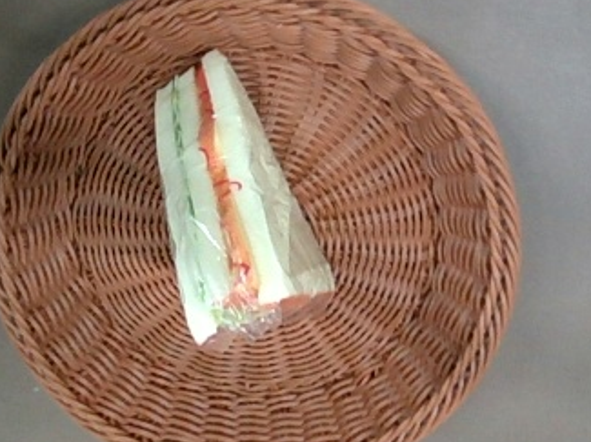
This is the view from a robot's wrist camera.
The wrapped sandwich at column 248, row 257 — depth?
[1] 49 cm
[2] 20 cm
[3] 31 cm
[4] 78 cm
[3] 31 cm
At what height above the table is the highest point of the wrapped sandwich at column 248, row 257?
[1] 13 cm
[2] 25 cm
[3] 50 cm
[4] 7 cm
[1] 13 cm
